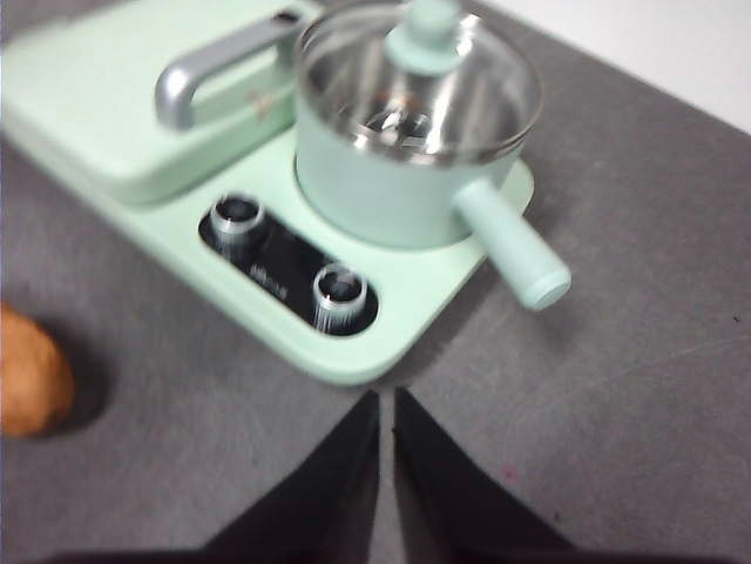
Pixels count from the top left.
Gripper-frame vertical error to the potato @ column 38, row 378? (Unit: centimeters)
You'd move 8.2 cm down.
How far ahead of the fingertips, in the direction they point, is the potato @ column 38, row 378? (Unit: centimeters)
That'd be 14.6 cm.
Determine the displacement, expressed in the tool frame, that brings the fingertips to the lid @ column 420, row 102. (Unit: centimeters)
Move 2.6 cm to the right, 5.3 cm up and 30.0 cm forward.
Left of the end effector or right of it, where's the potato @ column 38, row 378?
Easy: left.
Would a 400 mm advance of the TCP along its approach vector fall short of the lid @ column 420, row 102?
no
